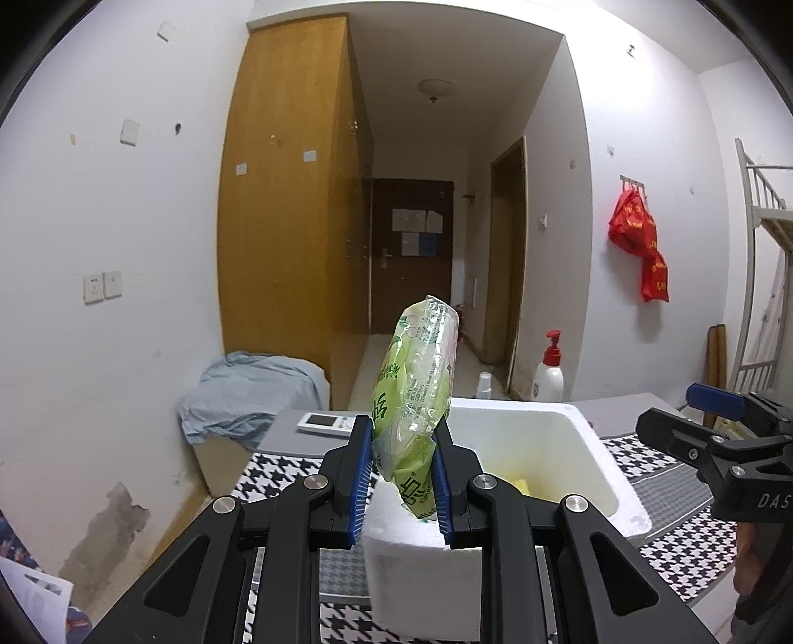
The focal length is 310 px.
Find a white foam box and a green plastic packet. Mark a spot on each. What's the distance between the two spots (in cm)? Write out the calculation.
White foam box: at (425, 589), depth ≈ 13.9 cm
Green plastic packet: at (411, 397), depth ≈ 11.3 cm
Offset across the image ≈ 12.7 cm
Depth offset = 13.9 − 11.3 = 2.6 cm
Straight-line distance = √(offset across the image² + depth offset²) = √(12.7² + 2.6²) = 13.0 cm
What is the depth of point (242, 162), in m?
1.178
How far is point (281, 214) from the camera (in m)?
1.269
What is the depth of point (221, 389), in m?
1.144
